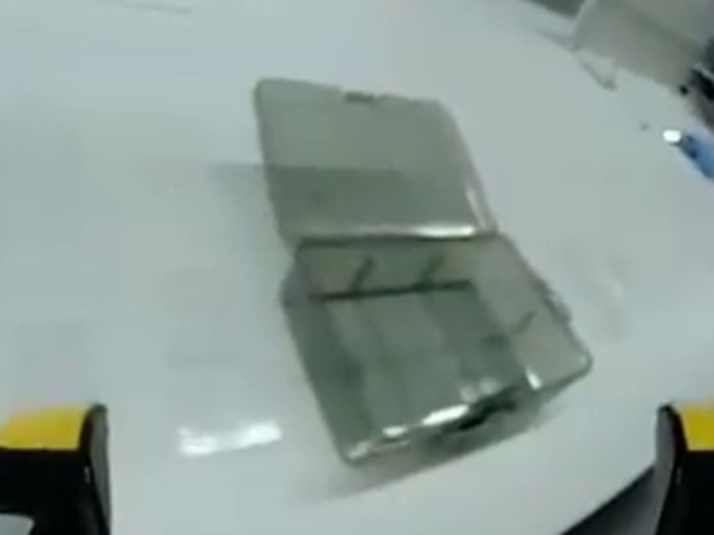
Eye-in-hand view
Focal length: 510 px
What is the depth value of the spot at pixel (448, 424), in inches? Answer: That's 10.2 in.
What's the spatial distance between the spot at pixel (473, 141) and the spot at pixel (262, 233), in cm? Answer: 30.3 cm or so.
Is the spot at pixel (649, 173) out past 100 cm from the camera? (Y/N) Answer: N
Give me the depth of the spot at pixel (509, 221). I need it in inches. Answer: The spot at pixel (509, 221) sits about 18.1 in away.
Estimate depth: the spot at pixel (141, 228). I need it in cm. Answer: Around 29.6 cm.
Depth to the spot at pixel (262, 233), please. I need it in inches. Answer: Roughly 13.2 in from the viewpoint.
